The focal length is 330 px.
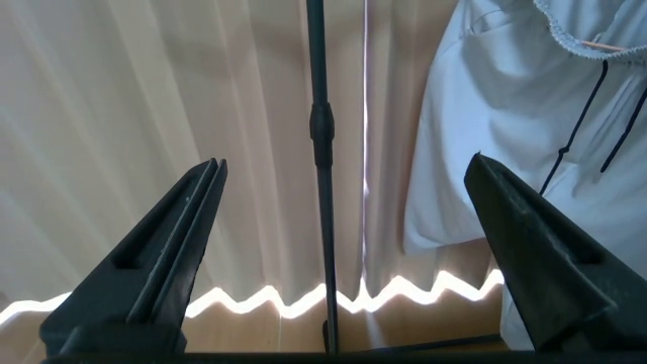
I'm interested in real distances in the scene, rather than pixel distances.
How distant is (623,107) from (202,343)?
104.2 cm

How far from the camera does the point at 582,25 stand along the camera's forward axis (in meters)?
0.419

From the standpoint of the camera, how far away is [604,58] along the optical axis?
359 millimetres

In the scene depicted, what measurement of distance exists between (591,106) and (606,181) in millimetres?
97

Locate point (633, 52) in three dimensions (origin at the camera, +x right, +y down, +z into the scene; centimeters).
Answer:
(33.0, -13.6, 34.1)

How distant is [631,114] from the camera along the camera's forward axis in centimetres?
37.2

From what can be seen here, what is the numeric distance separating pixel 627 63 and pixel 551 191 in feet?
0.606

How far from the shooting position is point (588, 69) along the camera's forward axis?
1.310 ft

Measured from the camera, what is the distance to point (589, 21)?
0.415m

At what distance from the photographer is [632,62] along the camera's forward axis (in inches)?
14.00

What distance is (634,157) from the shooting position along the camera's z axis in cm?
37.8

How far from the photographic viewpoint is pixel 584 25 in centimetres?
41.8

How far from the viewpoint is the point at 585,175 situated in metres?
0.433

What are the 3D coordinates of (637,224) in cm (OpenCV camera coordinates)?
(38.8, 5.3, 39.5)

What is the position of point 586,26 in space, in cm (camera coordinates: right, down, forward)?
(34.4, -20.0, 41.7)
